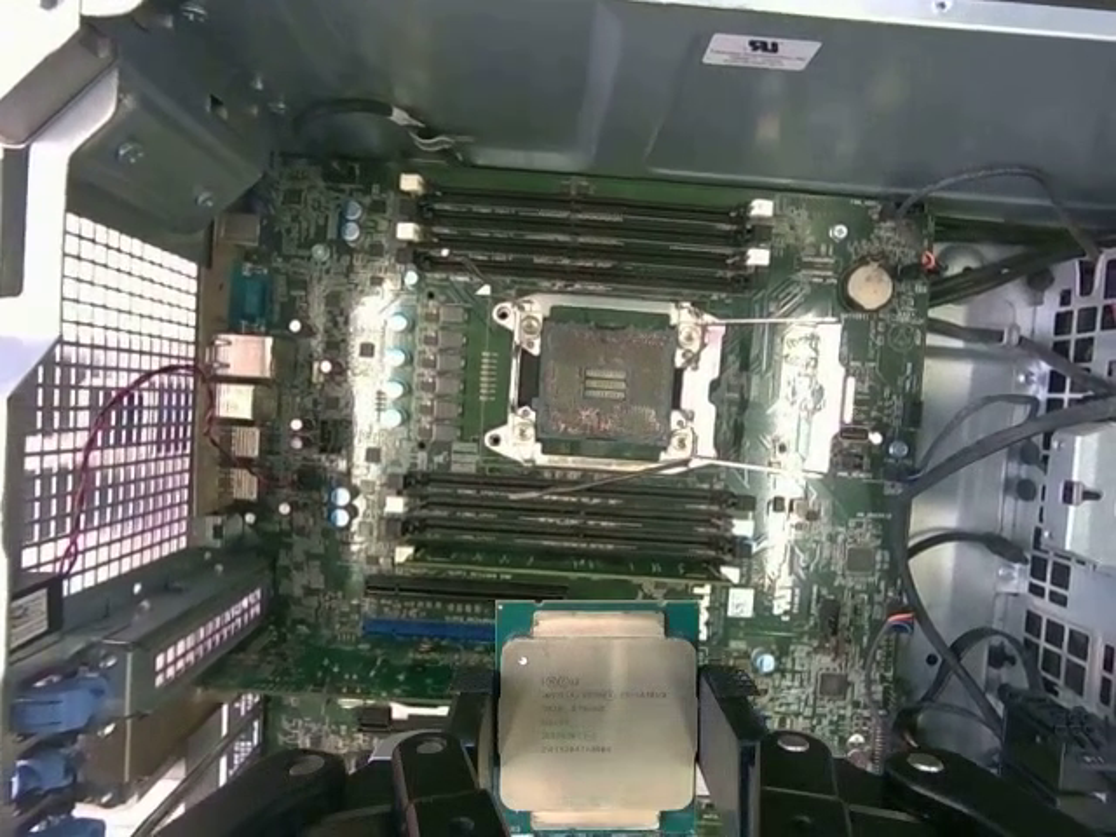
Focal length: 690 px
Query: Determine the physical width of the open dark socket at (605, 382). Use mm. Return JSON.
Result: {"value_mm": 87}
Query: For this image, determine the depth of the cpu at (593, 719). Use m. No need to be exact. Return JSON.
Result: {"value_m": 0.15}
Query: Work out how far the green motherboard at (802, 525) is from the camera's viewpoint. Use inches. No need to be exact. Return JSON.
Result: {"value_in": 12}
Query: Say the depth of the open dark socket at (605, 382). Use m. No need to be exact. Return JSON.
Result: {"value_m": 0.31}
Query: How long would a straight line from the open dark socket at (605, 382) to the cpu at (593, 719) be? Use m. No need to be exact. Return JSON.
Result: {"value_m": 0.18}
